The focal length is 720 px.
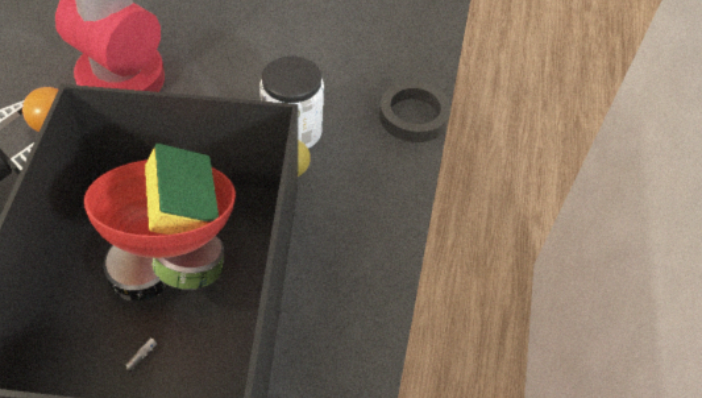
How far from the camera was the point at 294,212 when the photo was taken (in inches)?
38.97

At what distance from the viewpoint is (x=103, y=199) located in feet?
2.794

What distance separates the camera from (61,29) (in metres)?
1.025

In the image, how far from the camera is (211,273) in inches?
33.43

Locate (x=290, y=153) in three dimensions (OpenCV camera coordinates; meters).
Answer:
(-0.071, -0.053, 0.833)

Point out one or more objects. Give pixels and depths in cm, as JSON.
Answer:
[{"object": "jar", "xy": [297, 88], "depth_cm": 97.4}, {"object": "sponge", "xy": [179, 190], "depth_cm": 80.3}]

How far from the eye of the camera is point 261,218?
0.979 metres

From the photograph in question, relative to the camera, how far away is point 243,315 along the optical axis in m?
0.888

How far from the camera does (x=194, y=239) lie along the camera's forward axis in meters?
0.782

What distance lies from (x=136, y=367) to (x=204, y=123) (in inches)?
12.23

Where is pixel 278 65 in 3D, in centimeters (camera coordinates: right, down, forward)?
(-10.2, -18.7, 100.1)

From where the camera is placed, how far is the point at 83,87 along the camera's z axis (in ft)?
2.879
